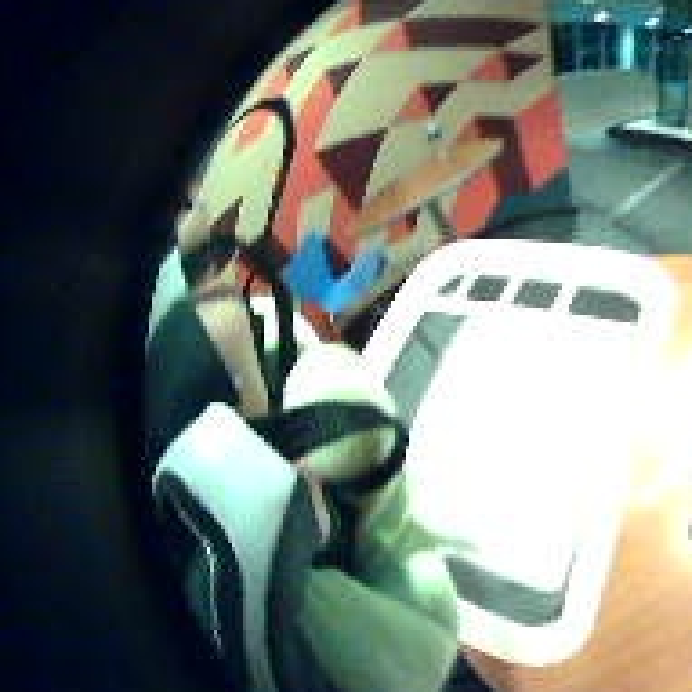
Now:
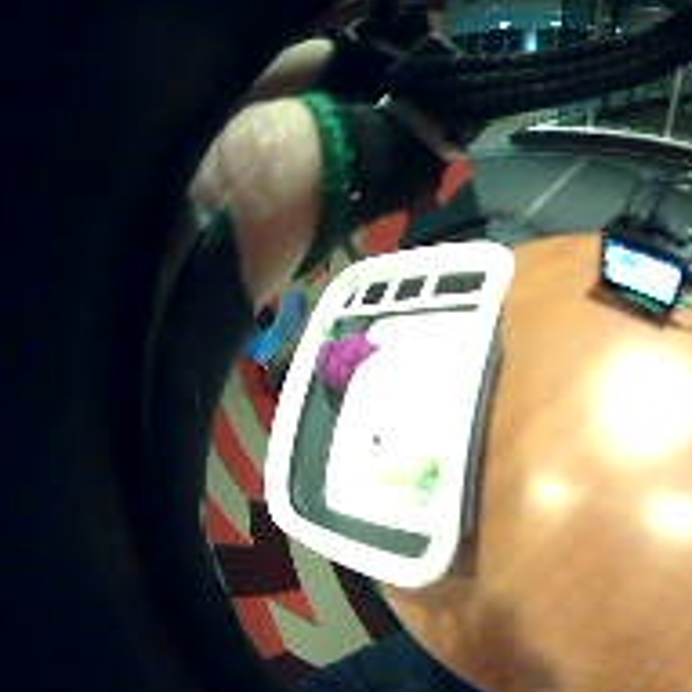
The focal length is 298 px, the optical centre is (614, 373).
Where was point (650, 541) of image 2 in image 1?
out of view
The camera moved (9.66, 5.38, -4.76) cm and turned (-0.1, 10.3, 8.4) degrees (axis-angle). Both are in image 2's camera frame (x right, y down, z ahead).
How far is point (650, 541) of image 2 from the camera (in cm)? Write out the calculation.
In image 1: out of view, so can't triangulate
Estimated depth: about 29.1 cm
